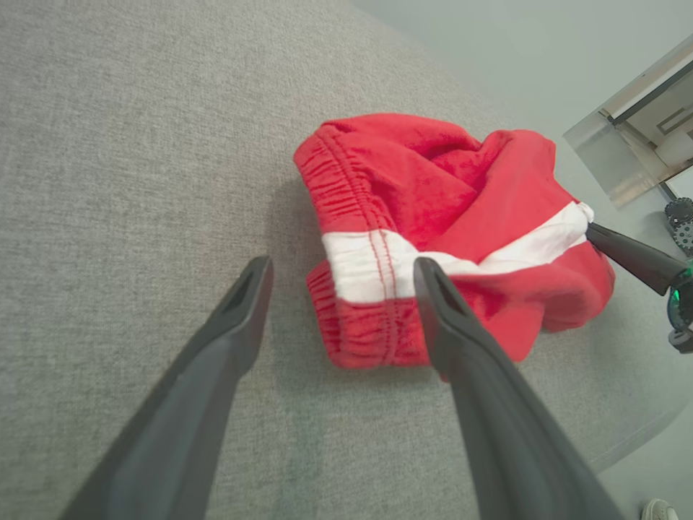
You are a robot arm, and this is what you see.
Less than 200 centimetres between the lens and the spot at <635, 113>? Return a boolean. False
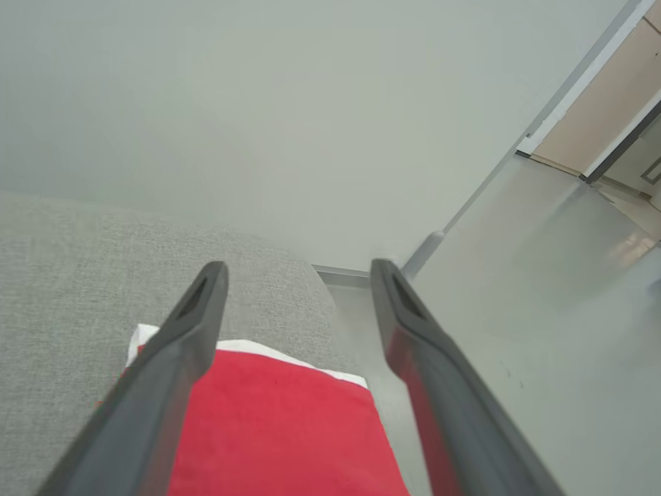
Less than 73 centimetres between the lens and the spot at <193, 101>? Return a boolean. True
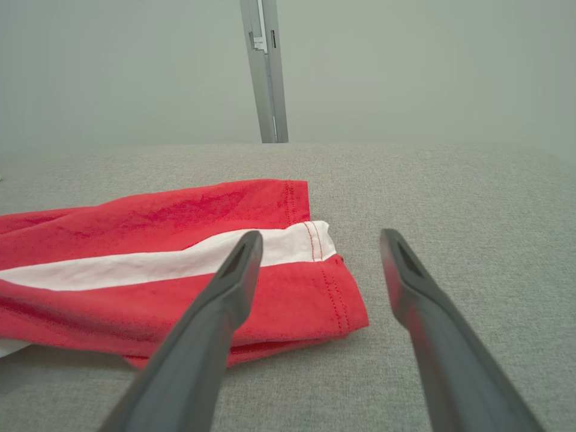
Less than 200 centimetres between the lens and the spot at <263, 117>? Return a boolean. True
